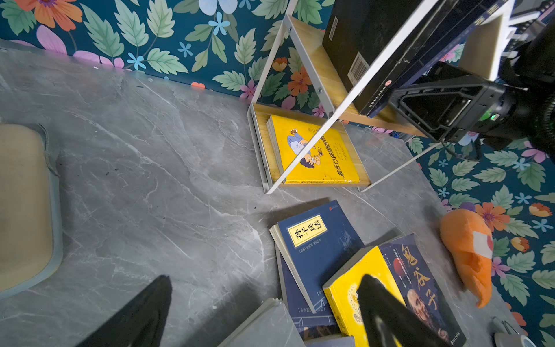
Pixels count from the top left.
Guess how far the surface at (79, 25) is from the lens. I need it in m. 0.338 m
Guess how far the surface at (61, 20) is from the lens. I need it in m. 0.328 m
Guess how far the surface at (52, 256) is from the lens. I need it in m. 0.197 m
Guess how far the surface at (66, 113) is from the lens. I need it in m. 0.300 m
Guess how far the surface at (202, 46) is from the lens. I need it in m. 0.406 m
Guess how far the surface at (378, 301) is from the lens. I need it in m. 0.078 m
